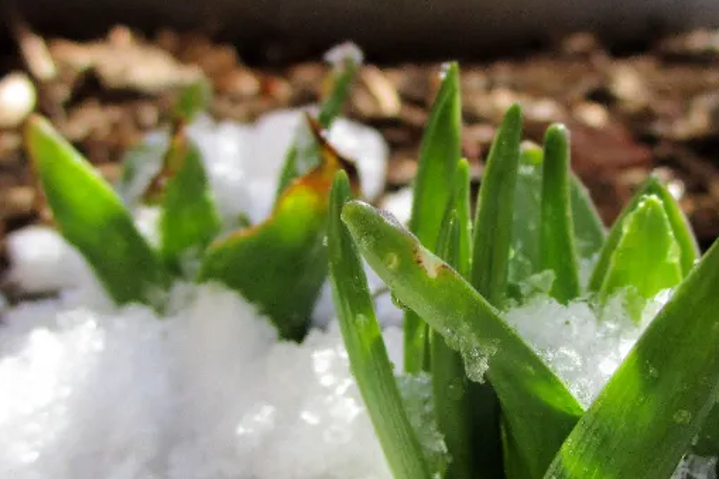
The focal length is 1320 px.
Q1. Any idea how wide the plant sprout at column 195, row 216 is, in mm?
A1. Maybe 63 millimetres.

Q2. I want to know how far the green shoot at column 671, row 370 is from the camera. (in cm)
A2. Roughly 19.8 centimetres.

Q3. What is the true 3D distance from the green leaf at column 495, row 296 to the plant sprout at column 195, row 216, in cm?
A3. Somewhere around 11.5 centimetres.

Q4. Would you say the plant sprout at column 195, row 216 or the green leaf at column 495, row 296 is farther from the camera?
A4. It's the plant sprout.

